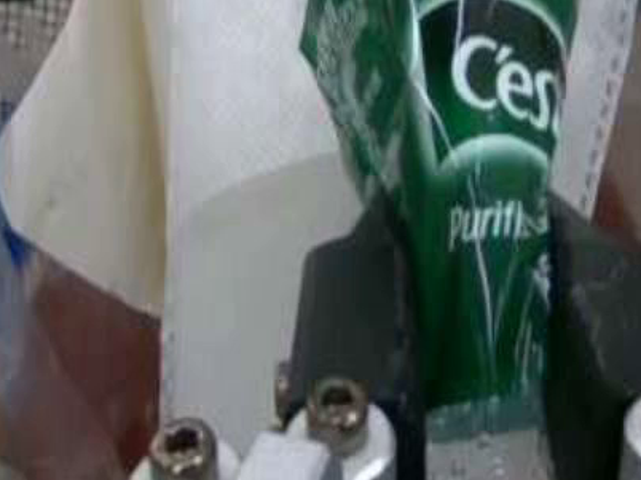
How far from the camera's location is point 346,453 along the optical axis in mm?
81

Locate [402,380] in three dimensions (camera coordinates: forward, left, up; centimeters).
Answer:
(8.7, -1.0, -1.2)

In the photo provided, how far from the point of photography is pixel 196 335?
0.192m

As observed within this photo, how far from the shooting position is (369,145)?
0.114 metres

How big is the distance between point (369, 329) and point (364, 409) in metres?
0.013

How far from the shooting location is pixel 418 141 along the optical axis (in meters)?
0.104

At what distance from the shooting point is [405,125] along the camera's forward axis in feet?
0.347

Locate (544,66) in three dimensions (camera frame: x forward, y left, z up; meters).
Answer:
(0.106, -0.032, 0.018)

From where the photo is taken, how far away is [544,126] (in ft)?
0.344

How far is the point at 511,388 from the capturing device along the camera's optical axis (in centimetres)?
10.4

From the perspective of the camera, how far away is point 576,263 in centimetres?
10.1

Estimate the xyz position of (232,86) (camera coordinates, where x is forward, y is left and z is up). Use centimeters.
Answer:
(18.6, 2.0, 2.7)

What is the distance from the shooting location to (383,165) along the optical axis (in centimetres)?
11.1
